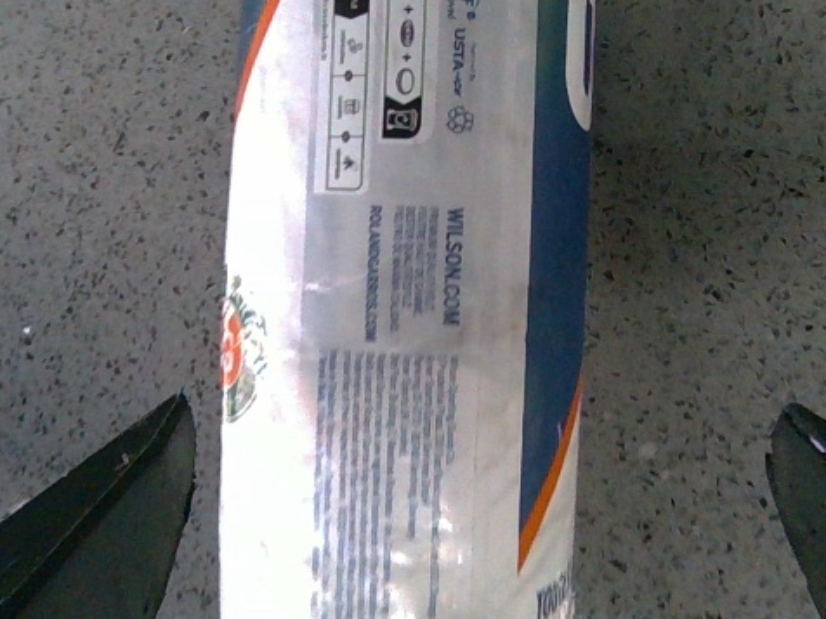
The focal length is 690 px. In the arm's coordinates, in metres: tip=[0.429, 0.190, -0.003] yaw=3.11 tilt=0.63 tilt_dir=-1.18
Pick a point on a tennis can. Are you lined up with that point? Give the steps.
Tennis can: pixel (412, 274)
Spot straight below the gripper: (471, 413)
Offset right in the picture ≈ -0.008 m
Offset up in the picture ≈ 0.021 m
Picture right, in the arm's axes = (cos(yaw), sin(yaw)) = (cos(3.11), sin(3.11)) = (-1.000, 0.032)
Picture up, in the arm's axes = (-sin(yaw), cos(yaw)) = (-0.032, -1.000)
Move = offset right × picture right + offset up × picture up = -0.008 × (-1.000, 0.032) + 0.021 × (-0.032, -1.000) = (0.007, -0.021) m
New position = tip + move = (0.429, 0.190) + (0.007, -0.021) = (0.436, 0.169) m
Length of the move = √(0.007² + (-0.021)²) = 0.022 m
Lined up (within 0.02 m)? 0.022 ≥ 0.02, so no
